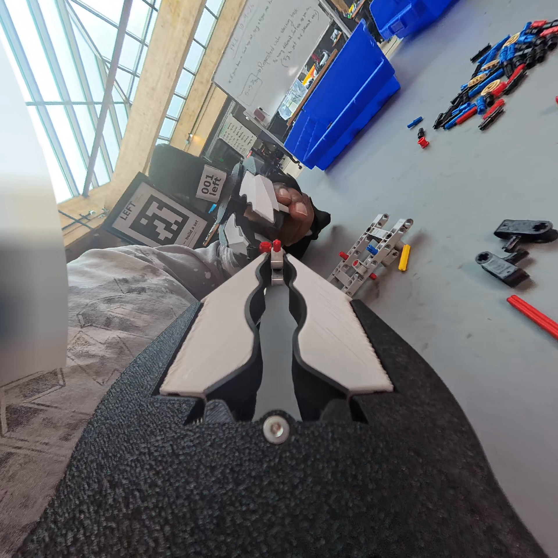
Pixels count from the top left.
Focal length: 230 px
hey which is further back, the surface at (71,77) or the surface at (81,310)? The surface at (71,77).
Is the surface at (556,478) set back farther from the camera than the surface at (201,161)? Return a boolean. False
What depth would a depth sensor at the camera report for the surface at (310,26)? 183.6 cm.
